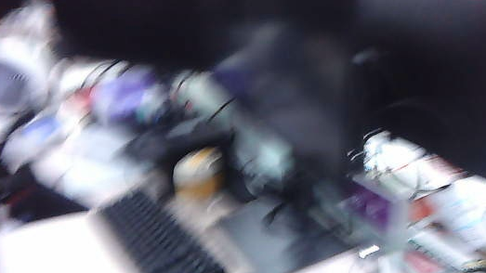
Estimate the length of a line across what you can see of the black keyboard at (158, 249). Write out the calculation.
Physical size ≈ 11.6 cm
Endpoints: (138, 267), (182, 228)
Apparent size = √((182 − 138)² + (267 − 228)²) = 59 px
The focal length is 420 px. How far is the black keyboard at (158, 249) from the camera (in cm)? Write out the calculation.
Distance from the camera = focal length × physical size ÷ apparent size = 420 × 11.6 ÷ 59 = 82.6 cm
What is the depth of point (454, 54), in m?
0.70
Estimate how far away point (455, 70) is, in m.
0.71
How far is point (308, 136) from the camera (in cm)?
75.3
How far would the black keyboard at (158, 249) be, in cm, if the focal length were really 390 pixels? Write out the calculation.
Distance from the camera = focal length × physical size ÷ apparent size = 390 × 11.6 ÷ 59 = 76.7 cm
